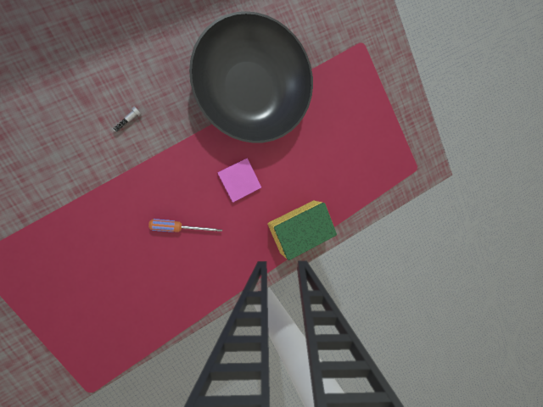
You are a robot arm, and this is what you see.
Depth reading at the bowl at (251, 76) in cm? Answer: 42.5 cm.
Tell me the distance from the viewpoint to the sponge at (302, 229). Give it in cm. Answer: 43.1 cm.
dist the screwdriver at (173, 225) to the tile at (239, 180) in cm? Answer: 11.4 cm.
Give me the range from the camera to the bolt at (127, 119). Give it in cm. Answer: 38.3 cm.
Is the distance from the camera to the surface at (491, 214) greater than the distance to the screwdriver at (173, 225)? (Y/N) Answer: Y.
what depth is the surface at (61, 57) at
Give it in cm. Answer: 36.5 cm.
